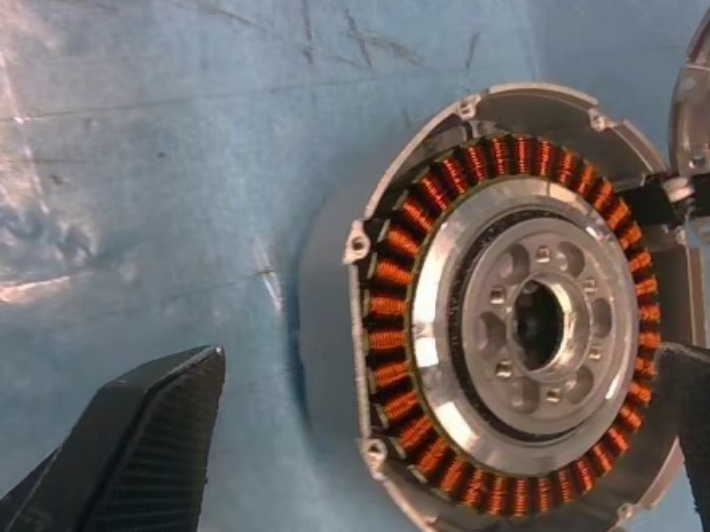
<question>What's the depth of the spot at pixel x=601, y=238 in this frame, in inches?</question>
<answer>5.6 in</answer>
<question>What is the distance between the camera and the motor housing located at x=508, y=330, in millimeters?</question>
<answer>127 mm</answer>
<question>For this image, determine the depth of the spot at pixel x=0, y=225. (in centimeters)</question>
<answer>11.7 cm</answer>
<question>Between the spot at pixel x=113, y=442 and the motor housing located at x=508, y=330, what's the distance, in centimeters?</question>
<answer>8.2 cm</answer>
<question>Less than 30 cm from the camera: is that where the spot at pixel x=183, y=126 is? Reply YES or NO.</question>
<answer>YES</answer>
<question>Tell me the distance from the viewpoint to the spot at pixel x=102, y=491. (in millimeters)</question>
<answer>62 mm</answer>
